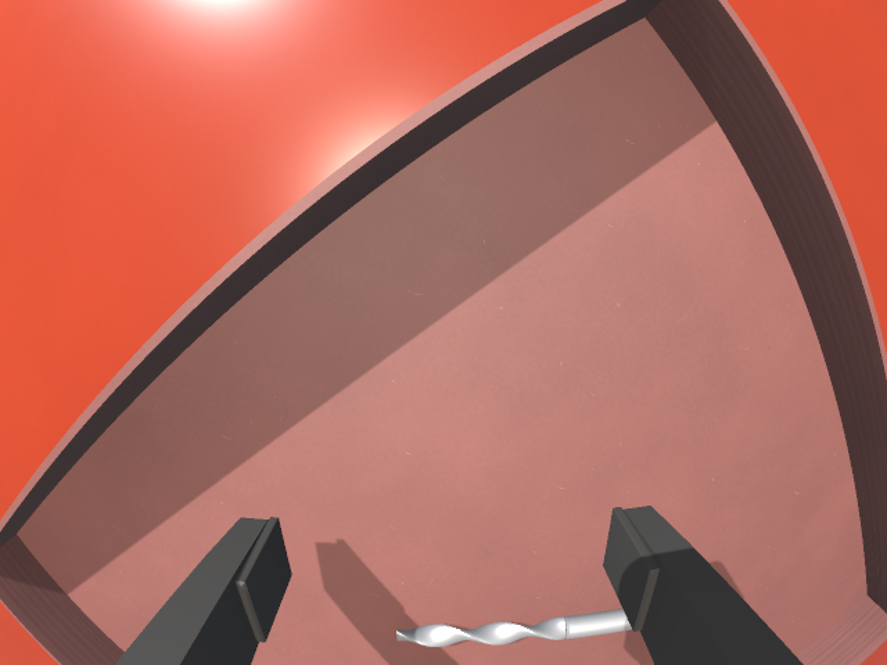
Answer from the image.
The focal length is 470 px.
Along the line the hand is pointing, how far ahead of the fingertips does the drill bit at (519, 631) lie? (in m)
0.010 m
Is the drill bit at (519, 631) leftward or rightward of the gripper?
right
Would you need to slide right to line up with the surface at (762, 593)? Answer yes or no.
yes
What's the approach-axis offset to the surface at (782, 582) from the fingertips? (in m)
0.015 m
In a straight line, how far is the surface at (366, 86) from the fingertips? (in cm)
10.5 cm
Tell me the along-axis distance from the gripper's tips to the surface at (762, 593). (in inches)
0.6 in
